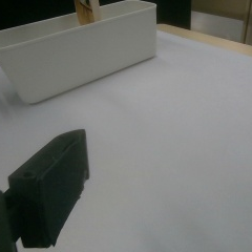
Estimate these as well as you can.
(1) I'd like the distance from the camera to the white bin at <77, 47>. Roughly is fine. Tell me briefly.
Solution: Depth: 37 centimetres.
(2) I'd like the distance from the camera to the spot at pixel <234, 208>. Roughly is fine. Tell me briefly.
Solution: Depth: 19 centimetres.
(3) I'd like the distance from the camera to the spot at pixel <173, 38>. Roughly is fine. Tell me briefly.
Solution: Depth: 53 centimetres.
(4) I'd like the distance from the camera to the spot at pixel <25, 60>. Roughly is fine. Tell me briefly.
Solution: Depth: 34 centimetres.
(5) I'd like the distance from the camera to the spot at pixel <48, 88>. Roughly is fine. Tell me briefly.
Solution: Depth: 38 centimetres.
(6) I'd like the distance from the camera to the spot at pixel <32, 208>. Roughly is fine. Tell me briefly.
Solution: Depth: 7 centimetres.
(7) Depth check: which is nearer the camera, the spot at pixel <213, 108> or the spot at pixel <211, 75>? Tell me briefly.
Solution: The spot at pixel <213, 108>.
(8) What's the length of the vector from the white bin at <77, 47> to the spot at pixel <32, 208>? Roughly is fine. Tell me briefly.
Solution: It's about 34 centimetres.
